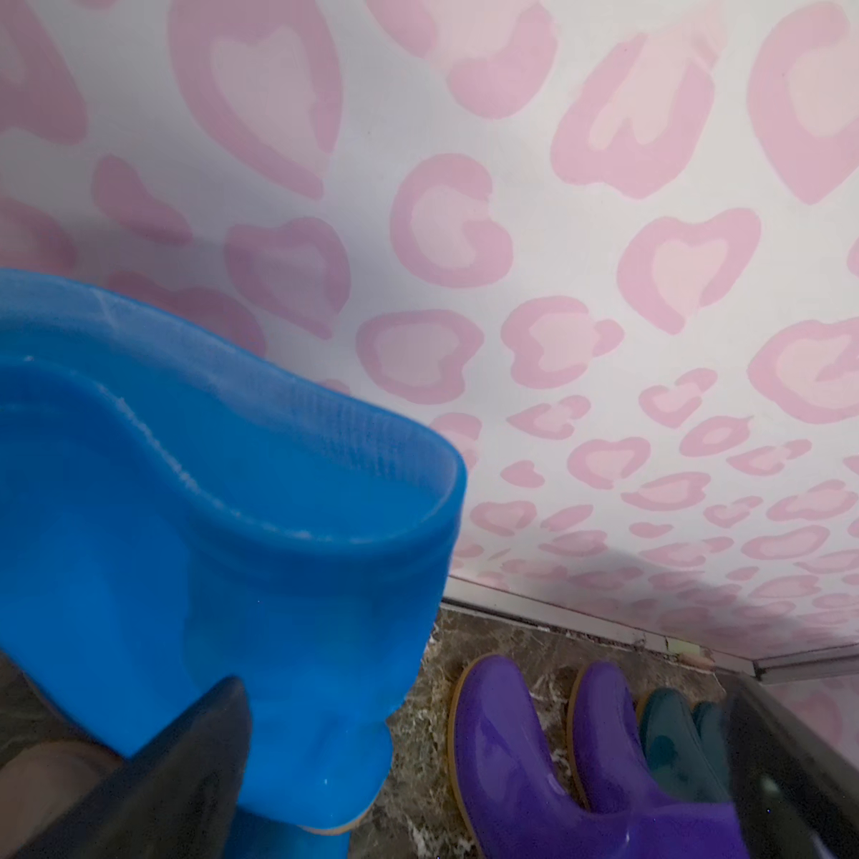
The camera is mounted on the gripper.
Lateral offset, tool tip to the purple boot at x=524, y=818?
right: 0.033 m

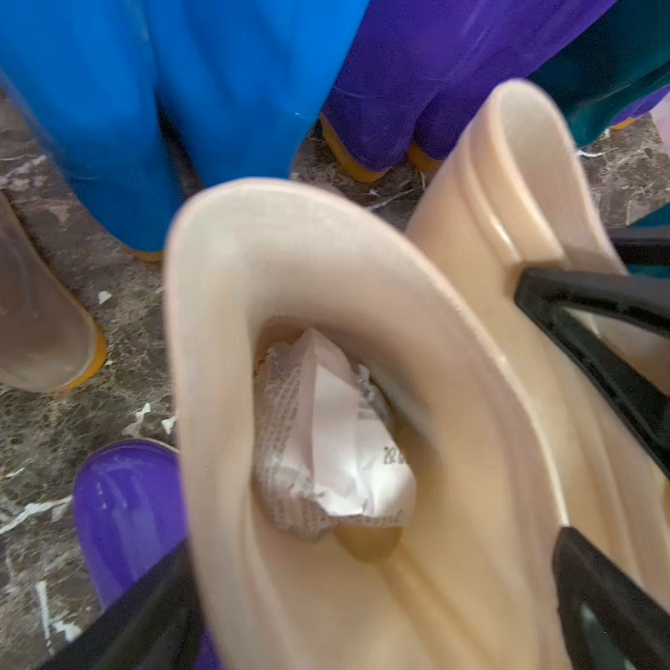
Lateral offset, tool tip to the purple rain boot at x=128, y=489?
left: 0.174 m

